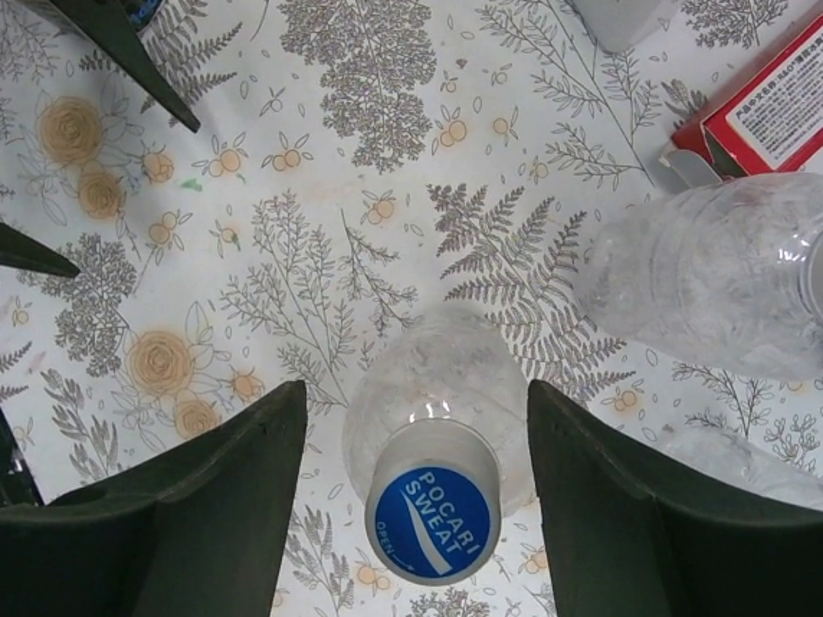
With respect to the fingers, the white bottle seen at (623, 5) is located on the right.
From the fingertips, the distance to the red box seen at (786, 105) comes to 9.8in.
